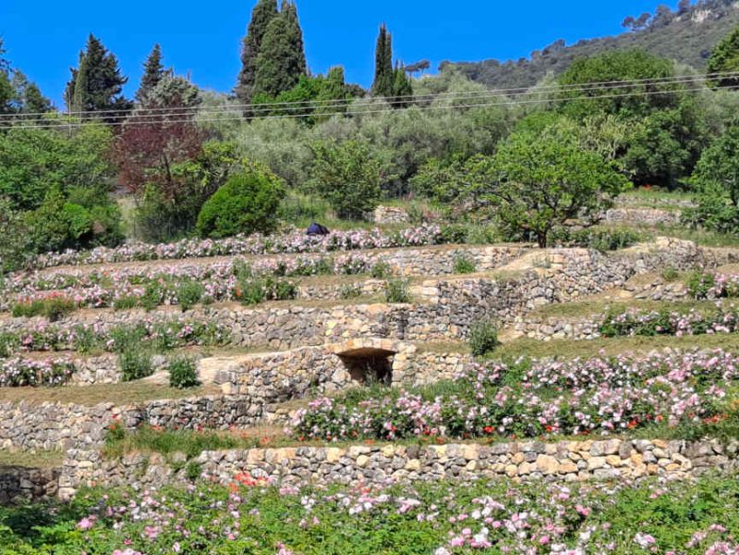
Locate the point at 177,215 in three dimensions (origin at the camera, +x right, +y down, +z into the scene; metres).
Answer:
(-7.71, -2.51, 40.66)

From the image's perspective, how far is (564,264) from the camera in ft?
82.3

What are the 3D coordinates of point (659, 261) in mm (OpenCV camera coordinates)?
(7657, -427, 26734)

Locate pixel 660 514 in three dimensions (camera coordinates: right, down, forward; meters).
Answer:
(3.00, 2.45, 10.45)

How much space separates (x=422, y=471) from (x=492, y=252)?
13340mm

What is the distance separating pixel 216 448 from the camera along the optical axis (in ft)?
53.6

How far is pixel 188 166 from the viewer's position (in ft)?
131

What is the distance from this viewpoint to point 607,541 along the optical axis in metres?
9.99

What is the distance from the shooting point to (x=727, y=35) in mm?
73250

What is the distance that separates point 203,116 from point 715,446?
2024 inches

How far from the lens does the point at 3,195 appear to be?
138 ft

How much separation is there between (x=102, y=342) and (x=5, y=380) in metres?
2.61

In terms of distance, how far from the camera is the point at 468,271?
86.8 feet

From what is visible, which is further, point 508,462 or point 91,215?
point 91,215

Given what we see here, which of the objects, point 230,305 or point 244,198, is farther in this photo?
point 244,198

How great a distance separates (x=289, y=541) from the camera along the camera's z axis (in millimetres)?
10844

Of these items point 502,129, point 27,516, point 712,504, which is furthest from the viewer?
point 502,129

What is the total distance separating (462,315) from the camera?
74.3 ft

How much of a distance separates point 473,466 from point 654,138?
1575 inches

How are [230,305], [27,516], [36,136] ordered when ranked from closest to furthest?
1. [27,516]
2. [230,305]
3. [36,136]

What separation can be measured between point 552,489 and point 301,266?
16.9m

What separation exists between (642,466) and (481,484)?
2.22 meters
